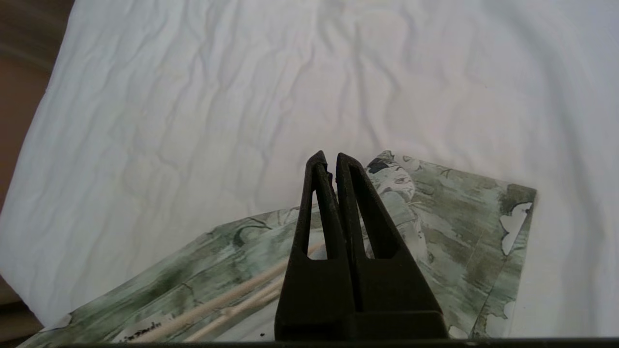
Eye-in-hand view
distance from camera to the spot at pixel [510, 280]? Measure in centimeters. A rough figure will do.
25 centimetres
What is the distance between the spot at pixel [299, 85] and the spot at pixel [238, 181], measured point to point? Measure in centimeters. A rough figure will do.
14 centimetres
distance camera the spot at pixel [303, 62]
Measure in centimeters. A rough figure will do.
38 centimetres
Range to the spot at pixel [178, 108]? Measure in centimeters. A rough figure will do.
47 centimetres
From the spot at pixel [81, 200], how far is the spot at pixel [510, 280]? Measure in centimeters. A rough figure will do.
64 centimetres
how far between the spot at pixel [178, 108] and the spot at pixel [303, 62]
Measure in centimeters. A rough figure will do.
22 centimetres
